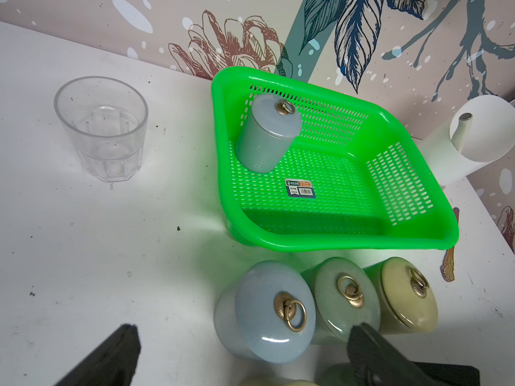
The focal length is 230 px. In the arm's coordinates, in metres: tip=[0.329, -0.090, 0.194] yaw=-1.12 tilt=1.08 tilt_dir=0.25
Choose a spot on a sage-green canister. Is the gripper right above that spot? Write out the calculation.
Sage-green canister: pixel (344, 292)
Going straight down, the gripper lands at: (183, 349)
Error right in the image: about 0.134 m
Error up in the image: about 0.043 m
Image right, in the arm's axes = (cos(yaw), sin(yaw)) = (cos(-1.12), sin(-1.12)) = (0.436, -0.900)
Image up, in the arm's axes = (-sin(yaw), cos(yaw)) = (0.900, 0.436)
Move = error right * image right + error up * image up = 0.134 * (0.436, -0.900) + 0.043 * (0.900, 0.436) = (0.097, -0.102) m
Target = tip + move = (0.329, -0.090) + (0.097, -0.102) = (0.426, -0.192) m
Distance to move = sqrt(0.097^2 + (-0.102)^2) = 0.141 m
Lined up (within 0.02 m)? 0.141 >= 0.02, so no
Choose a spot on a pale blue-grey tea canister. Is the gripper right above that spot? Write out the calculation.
Pale blue-grey tea canister: pixel (264, 315)
Going straight down, the gripper lands at: (183, 349)
Error right in the image: about 0.048 m
Error up in the image: about 0.020 m
Image right, in the arm's axes = (cos(yaw), sin(yaw)) = (cos(-1.12), sin(-1.12)) = (0.436, -0.900)
Image up, in the arm's axes = (-sin(yaw), cos(yaw)) = (0.900, 0.436)
Move = error right * image right + error up * image up = 0.048 * (0.436, -0.900) + 0.020 * (0.900, 0.436) = (0.039, -0.034) m
Target = tip + move = (0.329, -0.090) + (0.039, -0.034) = (0.368, -0.124) m
Distance to move = sqrt(0.039^2 + (-0.034)^2) = 0.052 m
Lined up (within 0.02 m)? 0.052 >= 0.02, so no
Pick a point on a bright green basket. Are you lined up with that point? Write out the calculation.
Bright green basket: pixel (378, 205)
Going straight down, the gripper lands at: (183, 349)
Error right in the image: about 0.321 m
Error up in the image: about 0.218 m
Image right, in the arm's axes = (cos(yaw), sin(yaw)) = (cos(-1.12), sin(-1.12)) = (0.436, -0.900)
Image up, in the arm's axes = (-sin(yaw), cos(yaw)) = (0.900, 0.436)
Move = error right * image right + error up * image up = 0.321 * (0.436, -0.900) + 0.218 * (0.900, 0.436) = (0.336, -0.194) m
Target = tip + move = (0.329, -0.090) + (0.336, -0.194) = (0.665, -0.284) m
Distance to move = sqrt(0.336^2 + (-0.194)^2) = 0.388 m
Lined up (within 0.02 m)? 0.388 >= 0.02, so no
